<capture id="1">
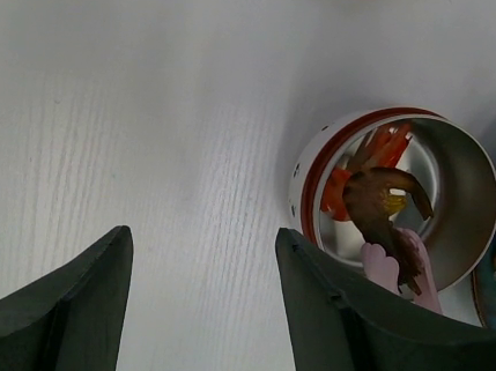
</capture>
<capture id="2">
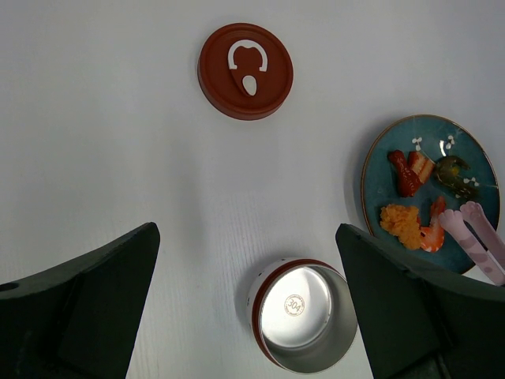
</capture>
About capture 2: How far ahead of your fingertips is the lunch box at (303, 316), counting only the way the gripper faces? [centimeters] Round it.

4 centimetres

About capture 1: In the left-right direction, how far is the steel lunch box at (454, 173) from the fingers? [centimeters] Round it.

15 centimetres right

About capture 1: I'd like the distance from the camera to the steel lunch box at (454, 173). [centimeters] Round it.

28 centimetres

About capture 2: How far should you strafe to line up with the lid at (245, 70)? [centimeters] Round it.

1 centimetre left

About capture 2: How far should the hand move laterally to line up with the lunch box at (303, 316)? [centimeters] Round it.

6 centimetres right

